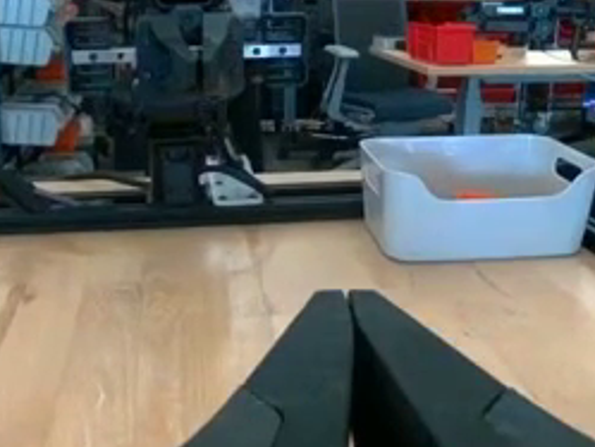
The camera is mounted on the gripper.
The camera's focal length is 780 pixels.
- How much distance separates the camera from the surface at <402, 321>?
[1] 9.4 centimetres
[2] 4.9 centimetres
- [1]
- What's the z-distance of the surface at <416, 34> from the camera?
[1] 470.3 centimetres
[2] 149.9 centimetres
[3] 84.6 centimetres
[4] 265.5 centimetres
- [4]
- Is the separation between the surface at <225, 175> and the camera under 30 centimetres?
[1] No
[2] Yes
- [1]
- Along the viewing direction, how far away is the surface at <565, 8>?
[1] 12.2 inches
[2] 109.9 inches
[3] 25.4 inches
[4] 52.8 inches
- [2]
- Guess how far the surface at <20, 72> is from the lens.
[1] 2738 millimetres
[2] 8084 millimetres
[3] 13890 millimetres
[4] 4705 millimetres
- [1]
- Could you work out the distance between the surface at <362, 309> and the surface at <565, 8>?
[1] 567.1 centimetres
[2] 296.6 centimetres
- [2]
